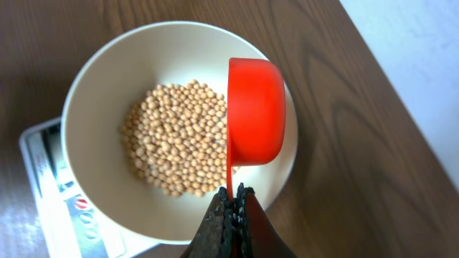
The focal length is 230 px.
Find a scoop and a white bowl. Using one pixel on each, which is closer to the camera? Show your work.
Scoop: pixel (255, 82), depth ≈ 10.8 cm
White bowl: pixel (173, 52), depth ≈ 21.0 cm
Compare the depths: 10.8 < 21.0
Closer: scoop
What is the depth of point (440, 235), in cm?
29.4
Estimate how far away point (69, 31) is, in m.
0.28
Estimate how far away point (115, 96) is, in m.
0.20
